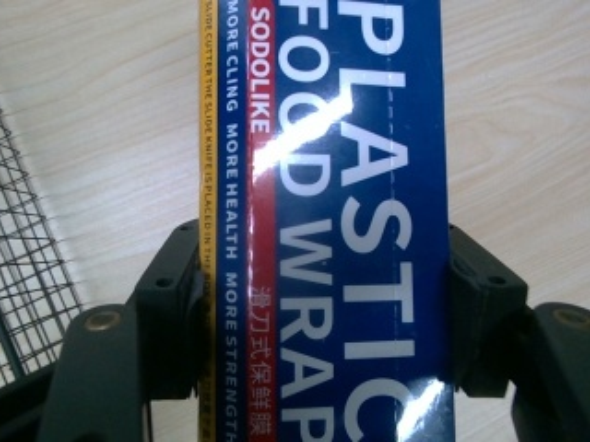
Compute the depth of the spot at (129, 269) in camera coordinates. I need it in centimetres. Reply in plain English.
Its depth is about 22.1 cm.
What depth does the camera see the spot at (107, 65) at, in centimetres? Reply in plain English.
It's about 22.5 cm away.
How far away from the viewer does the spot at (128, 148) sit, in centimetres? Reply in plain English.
22.4 cm, roughly.
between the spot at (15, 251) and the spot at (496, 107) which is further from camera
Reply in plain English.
I'd go with the spot at (496, 107).
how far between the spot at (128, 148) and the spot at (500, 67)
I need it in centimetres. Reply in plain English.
That's roughly 23.2 cm.
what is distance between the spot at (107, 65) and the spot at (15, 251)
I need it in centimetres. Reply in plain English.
About 11.7 cm, straight-line.
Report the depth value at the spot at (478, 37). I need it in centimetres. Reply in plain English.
25.4 cm.
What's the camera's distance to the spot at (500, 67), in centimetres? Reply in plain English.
The depth is 25.5 cm.
